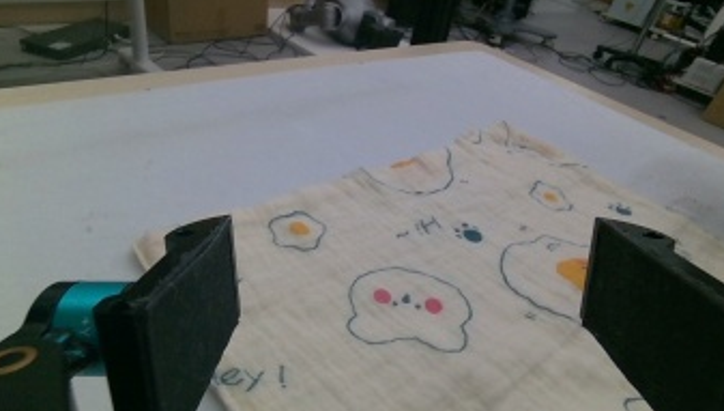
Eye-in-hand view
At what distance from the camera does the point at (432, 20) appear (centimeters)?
The camera is 135.2 cm from the point at (432, 20).
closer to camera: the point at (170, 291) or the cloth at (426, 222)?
I'd say the point at (170, 291).
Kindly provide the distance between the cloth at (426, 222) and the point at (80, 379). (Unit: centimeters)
Around 17.4 cm, point to point.
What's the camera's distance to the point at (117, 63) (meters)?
The depth is 1.901 m.
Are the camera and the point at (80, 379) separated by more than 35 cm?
No
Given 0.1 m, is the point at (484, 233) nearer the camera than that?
No
